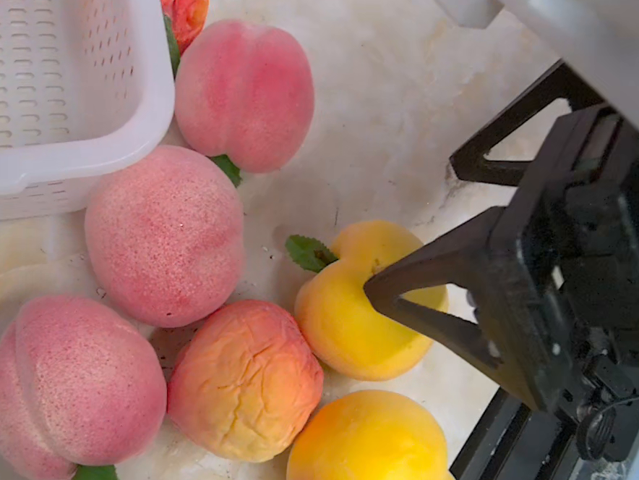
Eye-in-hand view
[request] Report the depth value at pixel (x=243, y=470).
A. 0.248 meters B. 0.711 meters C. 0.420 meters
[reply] A. 0.248 meters
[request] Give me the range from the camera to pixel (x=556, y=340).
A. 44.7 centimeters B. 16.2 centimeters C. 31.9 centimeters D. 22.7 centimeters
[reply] B. 16.2 centimeters
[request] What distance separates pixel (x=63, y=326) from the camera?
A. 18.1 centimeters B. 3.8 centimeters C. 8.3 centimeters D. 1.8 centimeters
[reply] A. 18.1 centimeters
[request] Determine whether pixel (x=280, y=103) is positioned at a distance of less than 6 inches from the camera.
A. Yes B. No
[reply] B. No
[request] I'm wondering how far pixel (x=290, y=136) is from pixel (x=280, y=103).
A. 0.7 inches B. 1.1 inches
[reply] A. 0.7 inches
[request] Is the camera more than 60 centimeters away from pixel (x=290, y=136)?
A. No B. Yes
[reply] A. No
